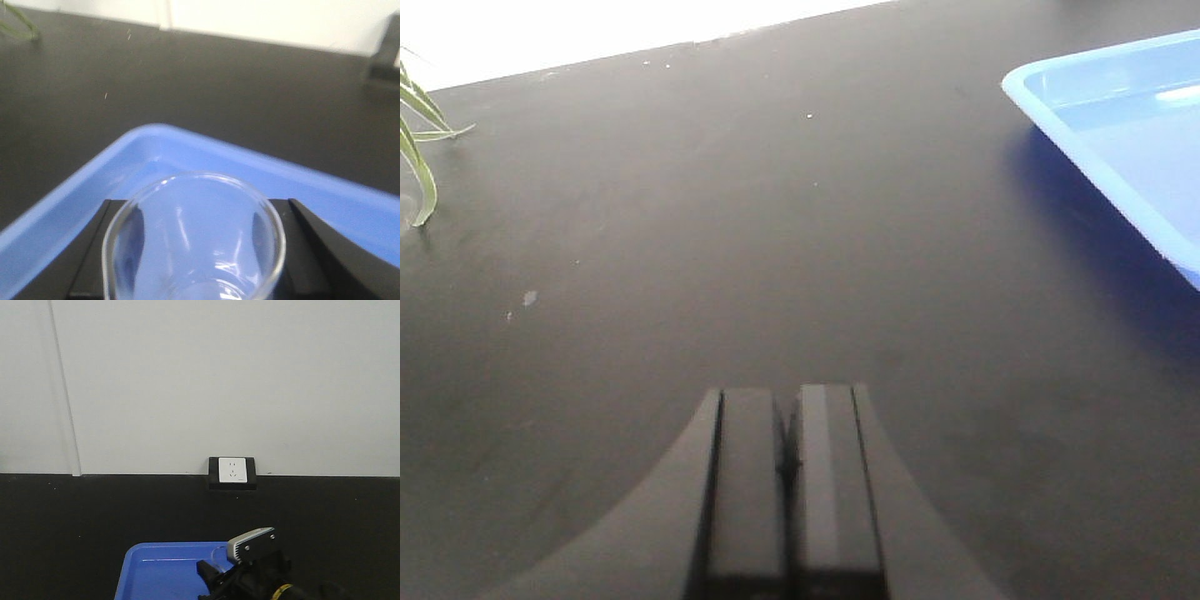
From where this photo was taken, how far away is the spot at (259, 98)? Measure in cm. Answer: 42.6 cm.
Say the depth of the spot at (69, 206). Measure in cm. Answer: 26.5 cm.
quick q: the spot at (266, 221) under 20 cm from the cam? Answer yes or no. Answer: Yes.
